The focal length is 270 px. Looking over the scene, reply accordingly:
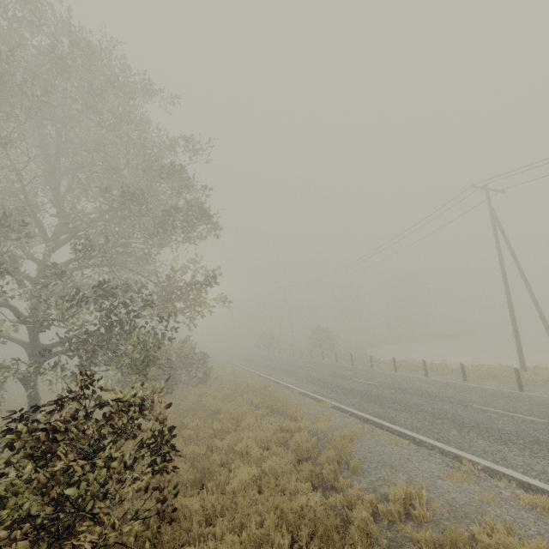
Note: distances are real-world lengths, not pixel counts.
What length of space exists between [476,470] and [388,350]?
34435mm

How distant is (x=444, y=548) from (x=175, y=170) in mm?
13980

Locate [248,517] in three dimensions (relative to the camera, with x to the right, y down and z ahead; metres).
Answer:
(-0.51, 4.77, 5.38)

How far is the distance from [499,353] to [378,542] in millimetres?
31157

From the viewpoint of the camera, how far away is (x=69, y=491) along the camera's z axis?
3.68 m

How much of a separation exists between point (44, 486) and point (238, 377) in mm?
20103

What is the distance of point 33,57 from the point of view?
1086 centimetres

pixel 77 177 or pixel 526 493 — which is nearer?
pixel 526 493

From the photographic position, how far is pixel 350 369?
834 inches

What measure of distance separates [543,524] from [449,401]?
6860mm

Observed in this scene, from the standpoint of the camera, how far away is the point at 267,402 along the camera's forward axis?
42.9 ft

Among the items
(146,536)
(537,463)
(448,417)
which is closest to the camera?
(146,536)

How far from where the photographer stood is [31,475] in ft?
11.5

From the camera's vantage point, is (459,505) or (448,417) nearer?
(459,505)

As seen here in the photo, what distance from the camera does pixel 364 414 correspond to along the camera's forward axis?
420 inches

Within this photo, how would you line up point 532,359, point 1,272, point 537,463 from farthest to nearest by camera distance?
point 532,359
point 1,272
point 537,463

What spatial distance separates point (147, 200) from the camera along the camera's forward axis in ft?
41.4

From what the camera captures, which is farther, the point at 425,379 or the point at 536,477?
the point at 425,379

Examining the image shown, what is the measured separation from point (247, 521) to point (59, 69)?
15.1m

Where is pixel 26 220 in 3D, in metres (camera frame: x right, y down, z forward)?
(-14.74, -3.18, 16.30)

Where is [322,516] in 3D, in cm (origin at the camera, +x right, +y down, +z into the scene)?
(83, 424, 480)

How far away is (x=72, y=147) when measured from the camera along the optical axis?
522 inches
